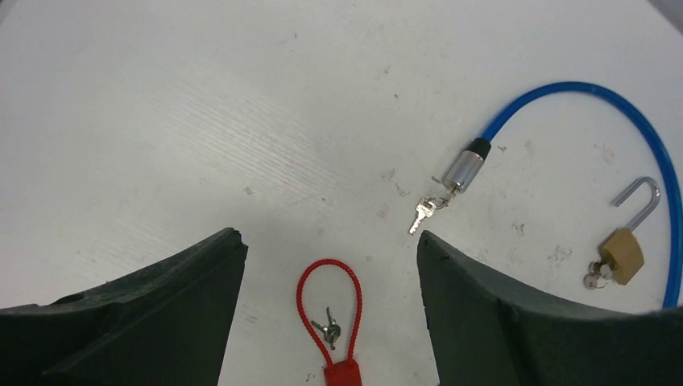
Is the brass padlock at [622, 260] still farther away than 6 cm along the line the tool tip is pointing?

Yes

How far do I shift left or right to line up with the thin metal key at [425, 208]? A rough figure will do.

Just about 9 cm to the right.

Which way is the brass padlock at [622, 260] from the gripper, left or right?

The answer is right.

